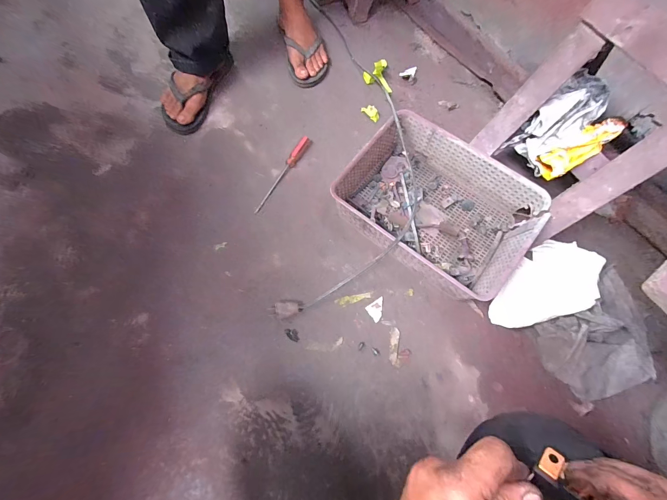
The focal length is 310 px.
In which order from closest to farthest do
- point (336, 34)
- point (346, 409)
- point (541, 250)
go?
1. point (346, 409)
2. point (541, 250)
3. point (336, 34)

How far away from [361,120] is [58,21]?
0.901 m

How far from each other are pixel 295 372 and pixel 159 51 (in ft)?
2.896

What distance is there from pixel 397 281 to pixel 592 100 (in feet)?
1.597

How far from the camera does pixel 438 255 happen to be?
25.08 inches

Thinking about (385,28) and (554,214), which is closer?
(554,214)

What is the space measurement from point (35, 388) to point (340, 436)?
21.67 inches

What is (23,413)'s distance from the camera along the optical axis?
53.0cm

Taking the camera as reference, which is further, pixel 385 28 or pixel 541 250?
pixel 385 28

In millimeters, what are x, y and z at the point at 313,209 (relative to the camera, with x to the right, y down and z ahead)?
(-44, -90, 675)

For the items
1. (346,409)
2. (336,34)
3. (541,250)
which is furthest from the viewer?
(336,34)

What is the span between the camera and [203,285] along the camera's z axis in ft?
2.023

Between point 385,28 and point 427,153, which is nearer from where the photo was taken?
point 427,153

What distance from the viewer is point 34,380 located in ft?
1.803

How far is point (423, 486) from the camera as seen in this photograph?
0.204 m

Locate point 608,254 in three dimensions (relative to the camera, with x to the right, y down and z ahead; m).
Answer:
(0.592, 0.010, 0.659)

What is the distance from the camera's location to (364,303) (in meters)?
0.605

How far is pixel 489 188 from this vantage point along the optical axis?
65.7cm

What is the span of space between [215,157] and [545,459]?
745 millimetres

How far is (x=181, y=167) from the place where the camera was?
703 mm

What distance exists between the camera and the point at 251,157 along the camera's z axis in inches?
28.28

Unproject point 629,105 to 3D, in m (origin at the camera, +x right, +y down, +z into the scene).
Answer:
(0.658, -0.322, 0.681)

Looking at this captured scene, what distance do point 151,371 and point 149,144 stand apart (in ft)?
1.679
